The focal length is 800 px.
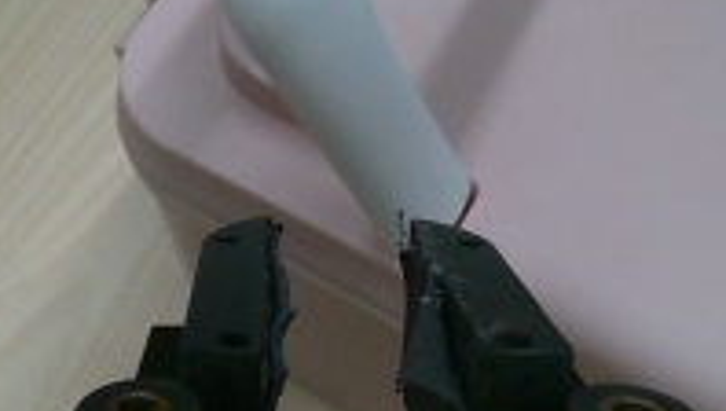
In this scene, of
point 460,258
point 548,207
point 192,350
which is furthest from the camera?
point 548,207

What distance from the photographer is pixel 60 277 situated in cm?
29.8

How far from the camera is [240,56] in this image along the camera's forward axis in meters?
0.17

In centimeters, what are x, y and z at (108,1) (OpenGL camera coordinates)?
(-11.7, 9.3, -35.8)

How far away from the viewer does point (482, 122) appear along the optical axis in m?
0.17

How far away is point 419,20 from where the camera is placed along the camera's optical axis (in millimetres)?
180

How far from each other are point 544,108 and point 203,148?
0.238ft

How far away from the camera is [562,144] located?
0.17 m

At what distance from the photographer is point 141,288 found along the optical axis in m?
0.30

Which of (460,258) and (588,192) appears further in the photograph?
(588,192)

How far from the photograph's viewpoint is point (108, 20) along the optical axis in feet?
1.16

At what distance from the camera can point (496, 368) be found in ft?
0.26

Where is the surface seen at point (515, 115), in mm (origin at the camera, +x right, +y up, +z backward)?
(31, 19, -172)

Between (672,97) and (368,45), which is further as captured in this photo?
(672,97)

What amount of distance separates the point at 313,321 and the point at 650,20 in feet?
0.36

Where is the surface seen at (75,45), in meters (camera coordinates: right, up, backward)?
(-0.128, 0.071, -0.346)

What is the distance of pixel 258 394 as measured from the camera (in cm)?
7.8

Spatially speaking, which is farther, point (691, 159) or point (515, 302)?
point (691, 159)

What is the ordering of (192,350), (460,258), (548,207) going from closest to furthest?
(192,350)
(460,258)
(548,207)

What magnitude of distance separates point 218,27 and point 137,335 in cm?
15.1

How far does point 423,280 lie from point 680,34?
0.11 metres

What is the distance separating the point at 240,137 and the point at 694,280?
0.313ft

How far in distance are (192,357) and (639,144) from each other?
0.12 m
